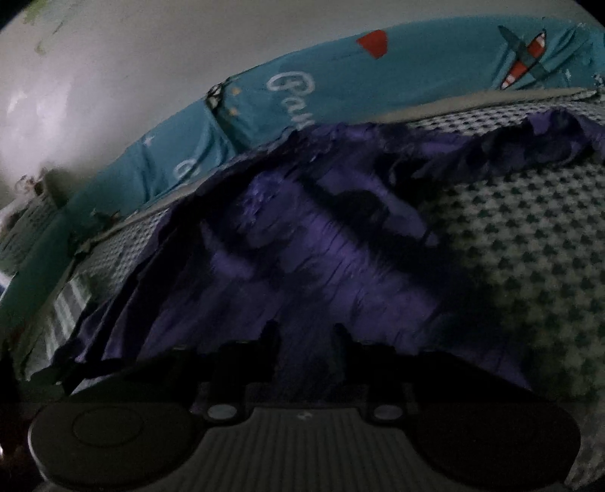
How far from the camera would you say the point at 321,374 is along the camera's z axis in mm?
196

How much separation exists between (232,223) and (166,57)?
0.481 m

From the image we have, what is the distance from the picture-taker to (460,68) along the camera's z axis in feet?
1.150

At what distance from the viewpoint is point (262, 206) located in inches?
15.15

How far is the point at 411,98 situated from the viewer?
40.5 cm

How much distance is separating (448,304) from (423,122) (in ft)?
1.150

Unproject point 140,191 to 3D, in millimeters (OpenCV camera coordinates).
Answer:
(-414, -178, 615)

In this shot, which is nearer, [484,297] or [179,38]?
[484,297]

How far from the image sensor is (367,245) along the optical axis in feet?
0.757

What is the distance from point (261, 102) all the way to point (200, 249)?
0.298m

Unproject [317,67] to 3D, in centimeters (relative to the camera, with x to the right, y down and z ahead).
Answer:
(2.4, -34.2, 41.0)

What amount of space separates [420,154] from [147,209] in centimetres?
60.9

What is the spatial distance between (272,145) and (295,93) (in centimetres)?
11.1

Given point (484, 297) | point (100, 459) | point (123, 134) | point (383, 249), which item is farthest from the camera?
point (123, 134)

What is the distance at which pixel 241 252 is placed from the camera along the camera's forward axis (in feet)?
1.073

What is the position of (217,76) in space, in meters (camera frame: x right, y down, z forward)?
(-0.193, -0.414, 0.509)

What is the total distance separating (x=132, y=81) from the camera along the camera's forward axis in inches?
19.81

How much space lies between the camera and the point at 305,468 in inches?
1.58

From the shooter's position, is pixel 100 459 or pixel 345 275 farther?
pixel 345 275

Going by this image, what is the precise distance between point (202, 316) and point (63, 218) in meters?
0.833

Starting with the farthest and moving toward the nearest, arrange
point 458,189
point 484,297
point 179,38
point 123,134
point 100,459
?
point 123,134
point 179,38
point 458,189
point 484,297
point 100,459

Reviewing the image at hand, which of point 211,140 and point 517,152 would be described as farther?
point 211,140

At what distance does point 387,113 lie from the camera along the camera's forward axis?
1.402 feet
